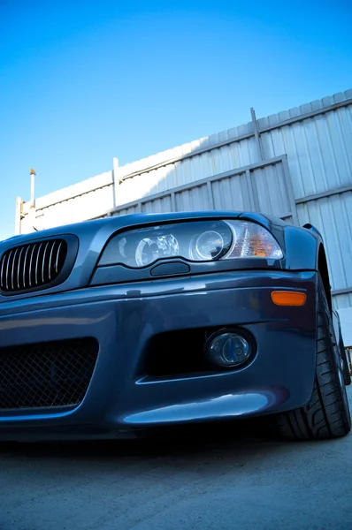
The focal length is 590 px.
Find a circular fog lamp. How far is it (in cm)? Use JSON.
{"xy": [228, 350], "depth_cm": 162.2}
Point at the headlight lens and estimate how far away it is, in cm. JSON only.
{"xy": [192, 242], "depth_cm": 171.1}
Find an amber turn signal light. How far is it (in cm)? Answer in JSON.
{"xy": [288, 298], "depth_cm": 164.9}
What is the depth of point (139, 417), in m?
1.58
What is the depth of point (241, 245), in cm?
169.9
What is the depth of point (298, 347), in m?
1.63
